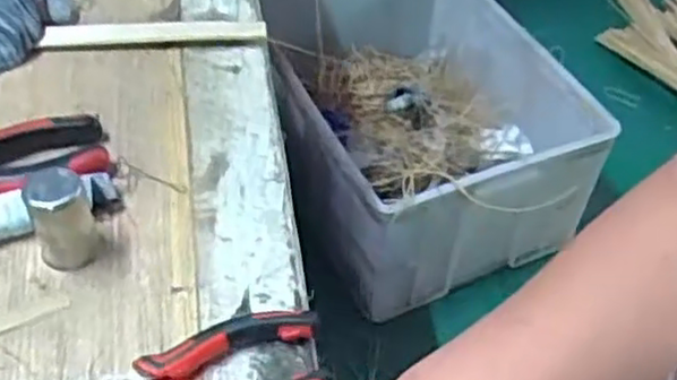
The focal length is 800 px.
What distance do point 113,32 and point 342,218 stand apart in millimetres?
492

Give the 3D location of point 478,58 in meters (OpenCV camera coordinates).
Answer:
(0.240, -0.226, 1.354)

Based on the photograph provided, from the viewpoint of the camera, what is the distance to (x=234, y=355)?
0.431 m

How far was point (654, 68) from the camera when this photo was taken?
5.106ft

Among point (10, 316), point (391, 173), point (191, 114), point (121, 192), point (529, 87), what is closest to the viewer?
point (10, 316)

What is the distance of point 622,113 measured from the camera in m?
1.466

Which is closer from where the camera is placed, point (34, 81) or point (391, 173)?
point (34, 81)

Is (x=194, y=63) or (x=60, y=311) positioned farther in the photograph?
(x=194, y=63)

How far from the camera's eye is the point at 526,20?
1.902 meters

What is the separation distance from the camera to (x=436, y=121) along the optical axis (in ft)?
3.680

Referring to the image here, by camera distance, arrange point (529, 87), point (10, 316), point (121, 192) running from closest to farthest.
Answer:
point (10, 316)
point (121, 192)
point (529, 87)

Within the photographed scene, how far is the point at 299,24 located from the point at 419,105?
270 millimetres

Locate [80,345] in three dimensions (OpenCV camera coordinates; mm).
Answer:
(-135, 82, 434)

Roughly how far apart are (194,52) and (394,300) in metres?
0.665

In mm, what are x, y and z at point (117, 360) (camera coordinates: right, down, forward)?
(-114, 89, 425)

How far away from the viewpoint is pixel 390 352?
1190mm

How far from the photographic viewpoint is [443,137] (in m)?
1.122

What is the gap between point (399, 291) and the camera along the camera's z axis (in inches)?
45.45

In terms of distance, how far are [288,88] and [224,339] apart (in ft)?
2.406

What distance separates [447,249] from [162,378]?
29.93 inches

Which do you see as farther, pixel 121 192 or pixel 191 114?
pixel 191 114

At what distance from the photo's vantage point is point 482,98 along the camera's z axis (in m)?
1.324

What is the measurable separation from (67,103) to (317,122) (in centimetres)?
56.0
